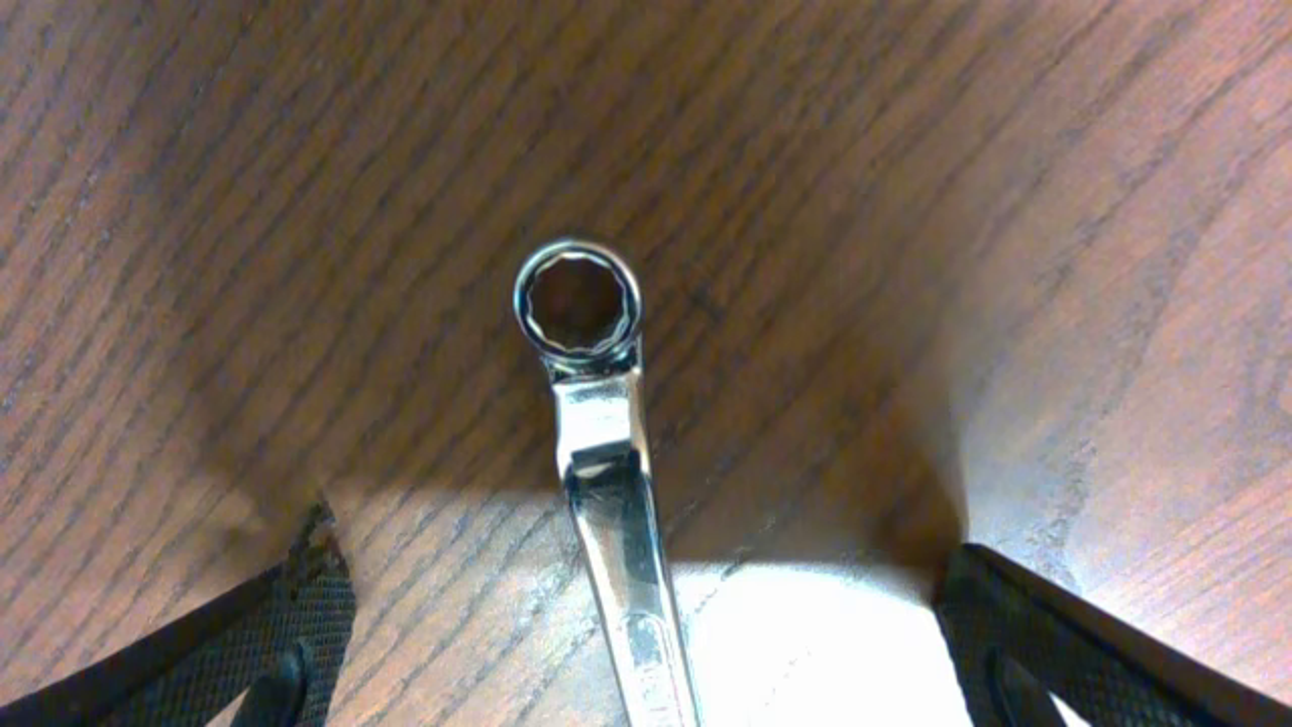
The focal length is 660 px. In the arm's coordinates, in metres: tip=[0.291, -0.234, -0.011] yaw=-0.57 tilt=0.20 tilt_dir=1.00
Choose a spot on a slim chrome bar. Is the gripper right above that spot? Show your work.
Slim chrome bar: pixel (576, 301)
Spot straight below the gripper: (638, 601)
Offset right in the picture ≈ -0.009 m
Offset up in the picture ≈ 0.043 m
Picture right, in the arm's axes = (cos(yaw), sin(yaw)) = (cos(-0.57), sin(-0.57)) = (0.842, -0.540)
Picture up, in the arm's axes = (-sin(yaw), cos(yaw)) = (0.540, 0.842)
Move = offset right × picture right + offset up × picture up = -0.009 × (0.842, -0.540) + 0.043 × (0.540, 0.842) = (0.016, 0.041) m
Goal = tip + move = (0.291, -0.234) + (0.016, 0.041) = (0.307, -0.193) m
Distance to move = √(0.016² + 0.041²) = 0.044 m
Lined up (within 0.02 m)? 0.044 ≥ 0.02, so no
